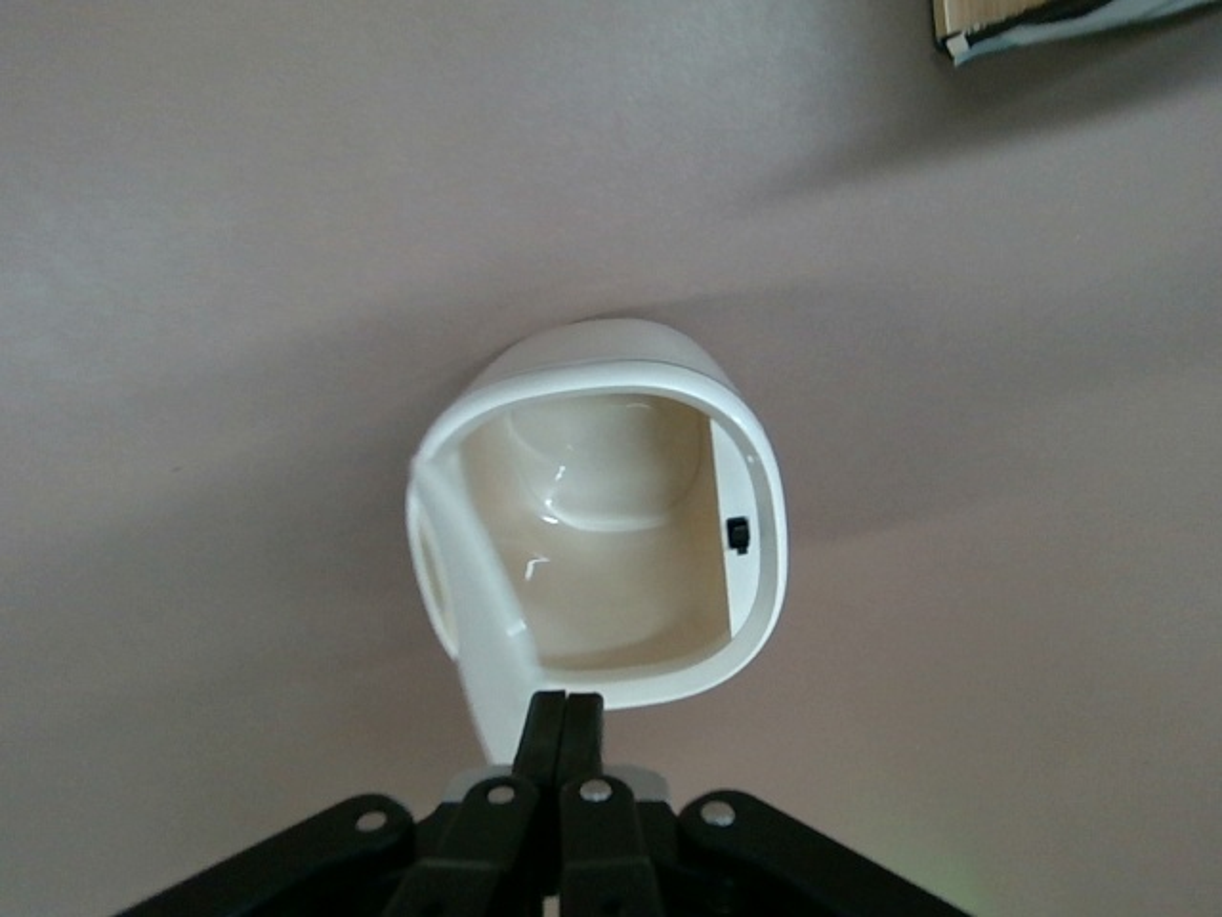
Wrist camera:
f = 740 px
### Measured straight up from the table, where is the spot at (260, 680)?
Roughly 0 millimeters.

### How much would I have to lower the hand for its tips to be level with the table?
Roughly 238 millimeters.

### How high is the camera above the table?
Roughly 362 millimeters.

